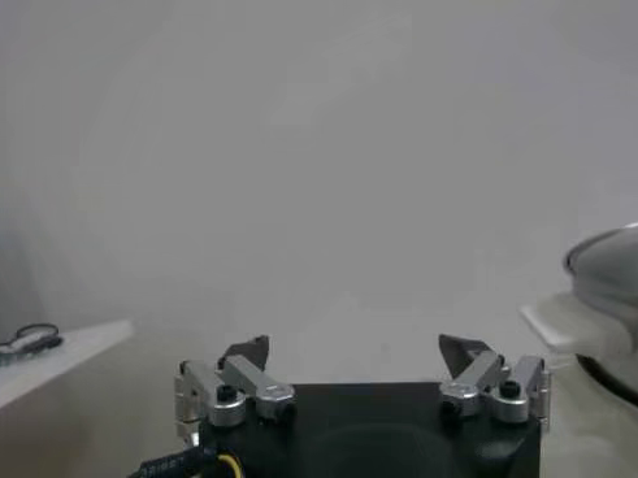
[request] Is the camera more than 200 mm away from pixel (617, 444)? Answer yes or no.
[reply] yes
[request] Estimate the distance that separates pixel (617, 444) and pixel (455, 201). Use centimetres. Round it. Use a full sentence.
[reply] The 3D distance between pixel (617, 444) and pixel (455, 201) comes to 38 cm.
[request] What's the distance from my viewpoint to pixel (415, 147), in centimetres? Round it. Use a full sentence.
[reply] In this image, the depth of pixel (415, 147) is roughly 61 cm.
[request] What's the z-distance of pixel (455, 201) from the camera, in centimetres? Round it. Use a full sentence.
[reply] Looking through the camera, pixel (455, 201) is about 61 cm away.
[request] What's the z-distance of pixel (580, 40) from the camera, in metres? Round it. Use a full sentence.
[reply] The z-distance from the camera to pixel (580, 40) is 0.56 m.
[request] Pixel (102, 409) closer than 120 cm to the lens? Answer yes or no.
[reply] yes
